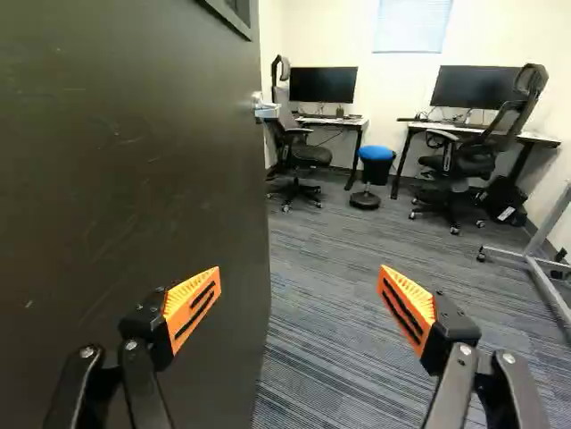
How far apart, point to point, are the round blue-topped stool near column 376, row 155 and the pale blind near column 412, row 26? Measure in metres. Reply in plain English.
~1.5 m
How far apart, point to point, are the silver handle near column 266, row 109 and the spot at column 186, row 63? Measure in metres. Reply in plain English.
~0.3 m
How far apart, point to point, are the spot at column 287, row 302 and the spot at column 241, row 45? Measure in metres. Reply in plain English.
~1.2 m
